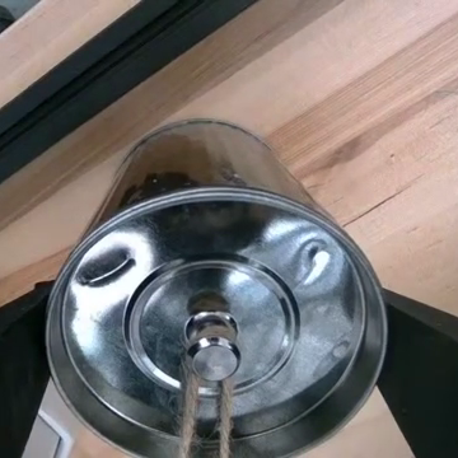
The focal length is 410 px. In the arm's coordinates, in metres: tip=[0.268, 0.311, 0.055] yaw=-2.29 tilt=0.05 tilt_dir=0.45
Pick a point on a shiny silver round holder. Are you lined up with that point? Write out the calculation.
Shiny silver round holder: pixel (216, 280)
Spot straight below the gripper: (211, 304)
Gap right in the picture ≈ 0.000 m
Gap up in the picture ≈ 0.016 m
Picture right, in the arm's axes = (cos(yaw), sin(yaw)) = (cos(-2.29), sin(-2.29)) = (-0.659, -0.752)
Picture up, in the arm's axes = (-sin(yaw), cos(yaw)) = (0.752, -0.659)
Move = gap right · picture right + gap up · picture up = 0.000 · (-0.659, -0.752) + 0.016 · (0.752, -0.659) = (0.012, -0.011) m
Goal = tip + move = (0.268, 0.311) + (0.012, -0.011) = (0.280, 0.300) m
Distance to move = √(0.012² + (-0.011)²) = 0.016 m
Lined up (within 0.02 m)? 0.016 < 0.02, so yes
